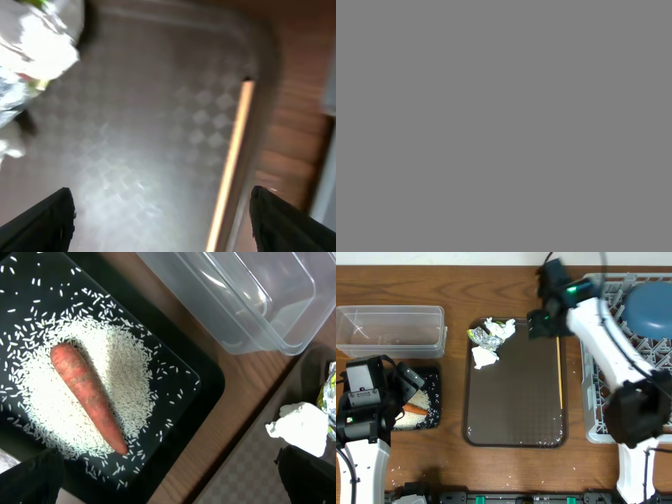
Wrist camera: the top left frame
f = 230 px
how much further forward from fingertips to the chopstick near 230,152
4.2 inches

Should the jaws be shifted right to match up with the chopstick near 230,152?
yep

